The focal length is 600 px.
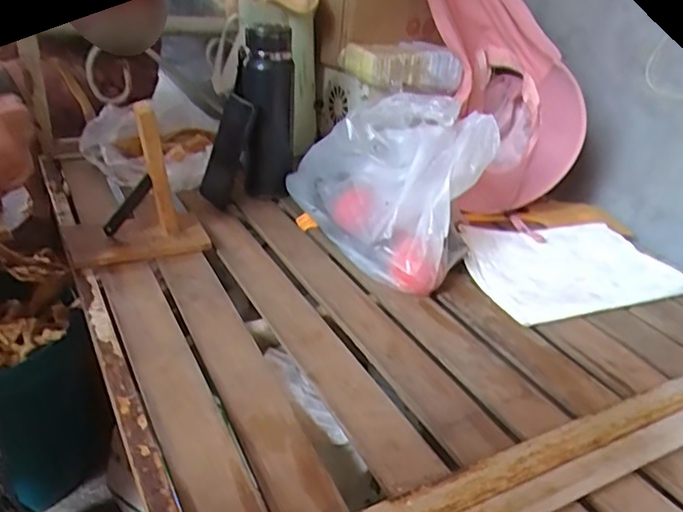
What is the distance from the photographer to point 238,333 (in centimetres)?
67.0

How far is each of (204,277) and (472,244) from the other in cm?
37.0

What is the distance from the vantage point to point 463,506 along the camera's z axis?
482mm

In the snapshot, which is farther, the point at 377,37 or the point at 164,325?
the point at 377,37

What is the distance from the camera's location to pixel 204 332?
0.664 metres

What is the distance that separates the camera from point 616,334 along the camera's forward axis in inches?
28.40

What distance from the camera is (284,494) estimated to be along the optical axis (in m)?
0.491

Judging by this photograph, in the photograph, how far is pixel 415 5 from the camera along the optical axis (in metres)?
1.136

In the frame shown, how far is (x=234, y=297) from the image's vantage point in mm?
975

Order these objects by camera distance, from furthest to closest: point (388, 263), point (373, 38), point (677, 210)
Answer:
point (373, 38) → point (677, 210) → point (388, 263)

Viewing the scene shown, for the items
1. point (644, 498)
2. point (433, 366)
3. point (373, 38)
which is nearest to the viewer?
point (644, 498)

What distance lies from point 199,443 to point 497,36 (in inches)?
36.92

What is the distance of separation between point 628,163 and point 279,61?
637 millimetres

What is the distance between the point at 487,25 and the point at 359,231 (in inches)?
22.57

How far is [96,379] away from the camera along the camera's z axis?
30.94 inches

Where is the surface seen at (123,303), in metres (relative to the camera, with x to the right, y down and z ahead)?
(-0.250, 0.054, 0.682)

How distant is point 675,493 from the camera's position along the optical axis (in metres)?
0.510

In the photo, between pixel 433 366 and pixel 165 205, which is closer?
pixel 433 366

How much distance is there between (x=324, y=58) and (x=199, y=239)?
0.534 metres

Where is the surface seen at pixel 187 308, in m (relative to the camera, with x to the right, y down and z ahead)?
(-0.179, 0.061, 0.694)

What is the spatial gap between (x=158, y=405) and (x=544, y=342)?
1.411 ft

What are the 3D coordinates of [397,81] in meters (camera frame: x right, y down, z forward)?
(0.096, -0.298, 1.020)

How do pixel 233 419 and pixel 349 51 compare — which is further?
pixel 349 51
